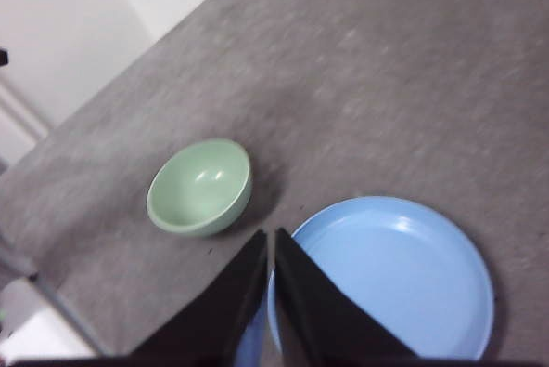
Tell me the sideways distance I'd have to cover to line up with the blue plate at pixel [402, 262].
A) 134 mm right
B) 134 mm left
A
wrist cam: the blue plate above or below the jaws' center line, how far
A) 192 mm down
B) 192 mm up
A
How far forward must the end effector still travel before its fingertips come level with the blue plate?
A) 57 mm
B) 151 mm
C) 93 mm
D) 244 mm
D
